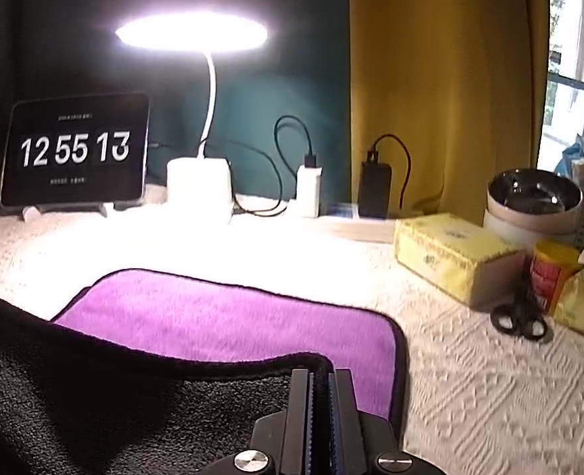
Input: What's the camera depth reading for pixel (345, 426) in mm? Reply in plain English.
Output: Roughly 87 mm from the viewpoint.
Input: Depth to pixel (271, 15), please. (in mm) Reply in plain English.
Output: 505 mm, roughly.
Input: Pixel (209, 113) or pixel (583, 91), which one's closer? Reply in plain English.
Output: Pixel (209, 113), I think.
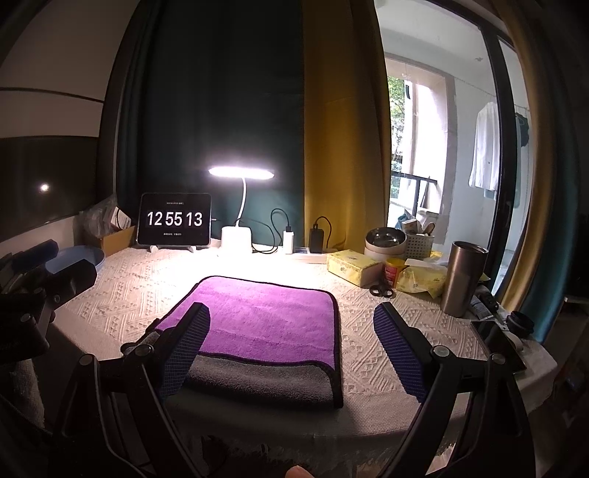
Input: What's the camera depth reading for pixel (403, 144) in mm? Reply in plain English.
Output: Roughly 2244 mm from the viewpoint.
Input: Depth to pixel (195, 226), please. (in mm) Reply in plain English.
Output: 684 mm, roughly.
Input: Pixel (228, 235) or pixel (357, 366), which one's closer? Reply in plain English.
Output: Pixel (357, 366), I think.
